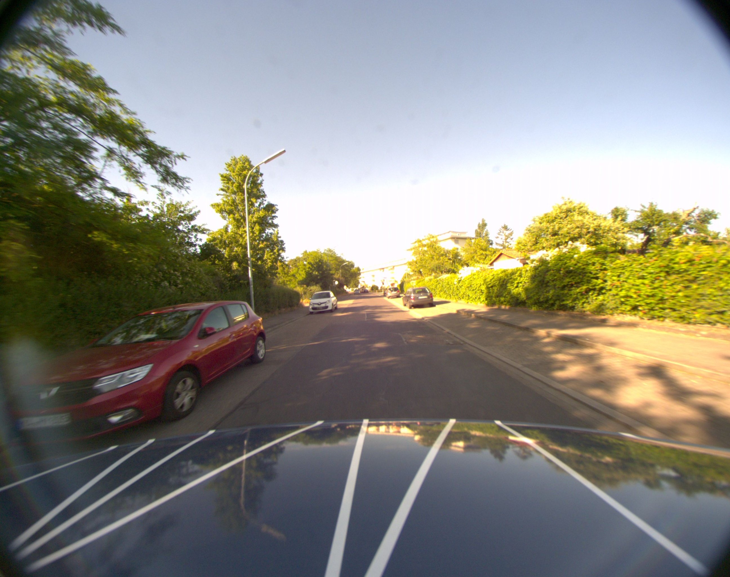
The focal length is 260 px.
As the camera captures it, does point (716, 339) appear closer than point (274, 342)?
Yes

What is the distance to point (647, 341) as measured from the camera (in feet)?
18.1

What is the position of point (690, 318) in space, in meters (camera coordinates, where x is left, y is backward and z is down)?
(-6.88, -5.43, 0.58)

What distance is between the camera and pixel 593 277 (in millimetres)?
7477

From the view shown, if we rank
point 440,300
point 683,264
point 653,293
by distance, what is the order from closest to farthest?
point 683,264 < point 653,293 < point 440,300

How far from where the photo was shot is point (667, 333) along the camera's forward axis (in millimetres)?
5638

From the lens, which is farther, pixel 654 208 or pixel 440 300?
pixel 440 300

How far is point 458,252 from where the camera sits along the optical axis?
79.0 metres

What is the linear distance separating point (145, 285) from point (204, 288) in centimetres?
236

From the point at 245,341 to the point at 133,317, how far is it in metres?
4.00

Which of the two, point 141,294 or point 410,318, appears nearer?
point 141,294

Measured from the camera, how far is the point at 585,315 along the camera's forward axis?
26.6ft

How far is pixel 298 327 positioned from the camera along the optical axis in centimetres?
1260

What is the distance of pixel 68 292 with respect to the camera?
5569mm

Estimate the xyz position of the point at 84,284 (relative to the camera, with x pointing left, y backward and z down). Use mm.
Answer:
(7587, -6911, -174)

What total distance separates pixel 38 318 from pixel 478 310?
14634 millimetres

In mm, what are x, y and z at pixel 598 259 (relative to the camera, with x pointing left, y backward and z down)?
(-6561, -7238, -904)

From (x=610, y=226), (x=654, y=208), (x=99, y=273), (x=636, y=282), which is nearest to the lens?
(x=636, y=282)

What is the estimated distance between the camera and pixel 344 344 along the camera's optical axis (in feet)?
25.7

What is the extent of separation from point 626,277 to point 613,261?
573mm

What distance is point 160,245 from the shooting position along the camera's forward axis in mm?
5852

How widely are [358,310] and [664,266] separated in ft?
49.6

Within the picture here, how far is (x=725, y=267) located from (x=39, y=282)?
1382cm
